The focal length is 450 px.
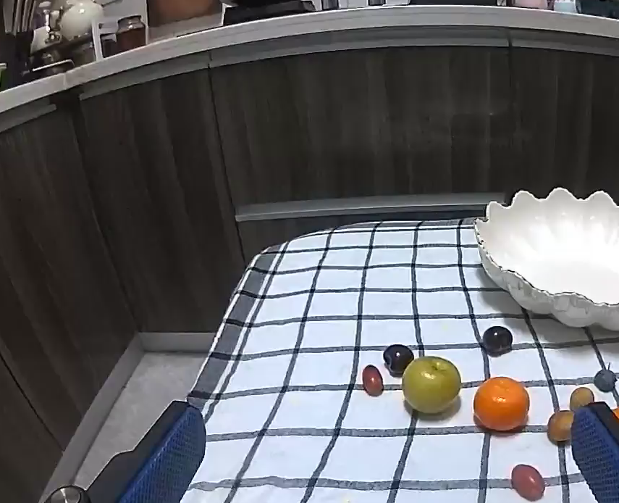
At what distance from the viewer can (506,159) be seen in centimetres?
83.2

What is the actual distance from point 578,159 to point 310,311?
68.3 cm

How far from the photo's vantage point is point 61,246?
0.907 m

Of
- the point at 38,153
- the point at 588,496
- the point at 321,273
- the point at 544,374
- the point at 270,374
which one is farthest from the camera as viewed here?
the point at 38,153

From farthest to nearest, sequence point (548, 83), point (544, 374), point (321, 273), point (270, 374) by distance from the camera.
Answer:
point (548, 83) → point (321, 273) → point (270, 374) → point (544, 374)

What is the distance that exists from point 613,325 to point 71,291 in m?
1.038

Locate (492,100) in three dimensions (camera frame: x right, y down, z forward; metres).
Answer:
(0.347, -0.303, 0.783)

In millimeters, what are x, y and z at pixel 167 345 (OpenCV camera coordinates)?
(-417, 261, 1223)

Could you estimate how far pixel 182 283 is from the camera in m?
1.105

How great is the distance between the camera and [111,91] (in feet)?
2.927

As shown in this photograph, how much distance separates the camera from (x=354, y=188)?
0.923 m

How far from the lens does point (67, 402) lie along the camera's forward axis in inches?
34.33

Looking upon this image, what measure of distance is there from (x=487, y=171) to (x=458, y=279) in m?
0.432

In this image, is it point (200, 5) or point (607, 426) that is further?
point (200, 5)

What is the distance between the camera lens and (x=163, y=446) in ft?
0.291

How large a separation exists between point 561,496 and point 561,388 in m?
0.118

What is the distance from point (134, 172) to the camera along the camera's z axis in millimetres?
980

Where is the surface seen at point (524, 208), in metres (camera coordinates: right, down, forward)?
(0.292, -0.063, 0.557)

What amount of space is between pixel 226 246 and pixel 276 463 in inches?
29.74

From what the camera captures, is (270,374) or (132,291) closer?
(270,374)

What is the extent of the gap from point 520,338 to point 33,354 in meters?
0.895

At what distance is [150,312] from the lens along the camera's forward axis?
1.171m

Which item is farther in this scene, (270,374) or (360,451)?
(270,374)
